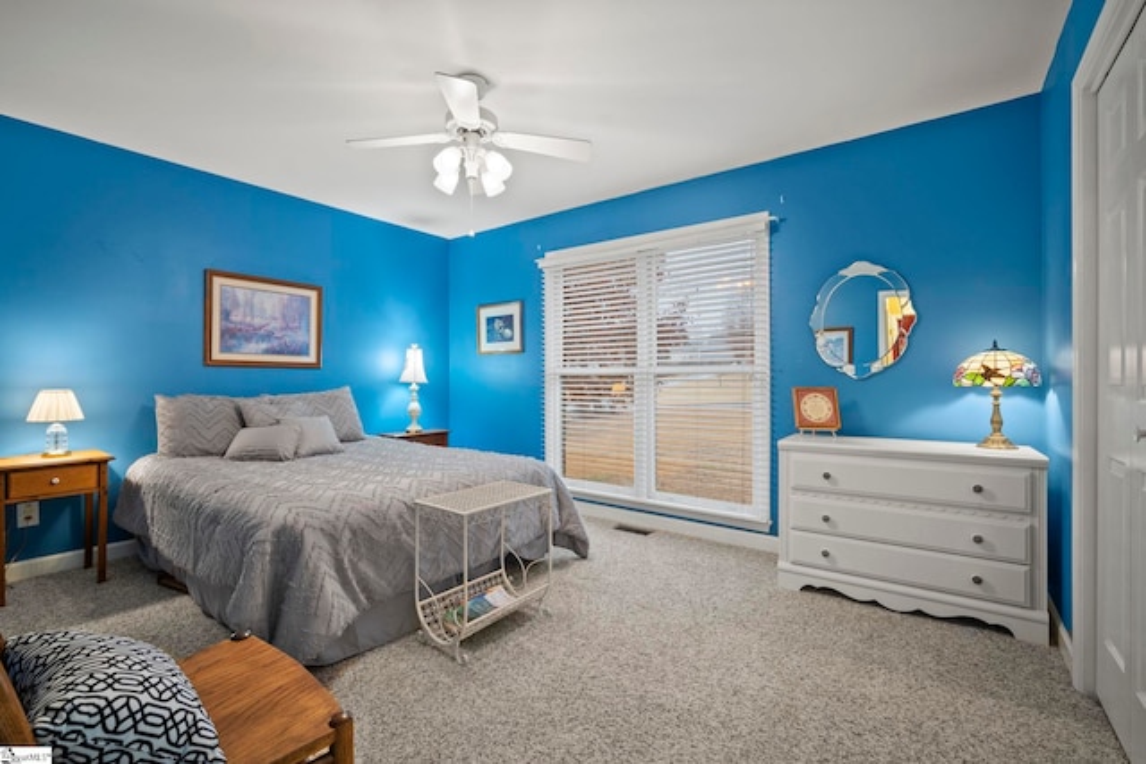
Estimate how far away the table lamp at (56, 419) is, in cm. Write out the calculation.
Edge pixels: (55, 388), (55, 455)
True span ≈ 35.9 cm
Span in the image = 455 - 388 = 67 px
Focal length ≈ 530 px
Depth = focal length · true span / span in the image = 530 · 35.9 / 67 = 284.0 cm
